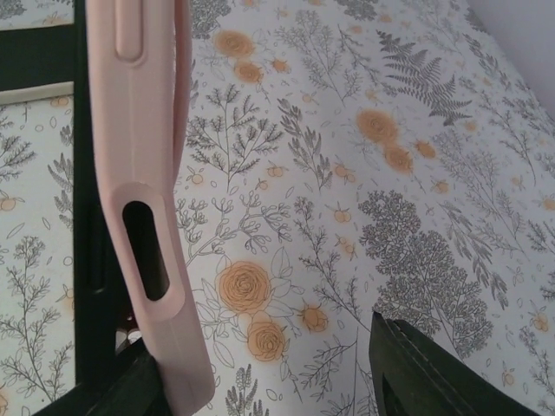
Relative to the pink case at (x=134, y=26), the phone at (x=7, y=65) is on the left in the image.
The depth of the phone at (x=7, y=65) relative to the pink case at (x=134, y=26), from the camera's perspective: farther.
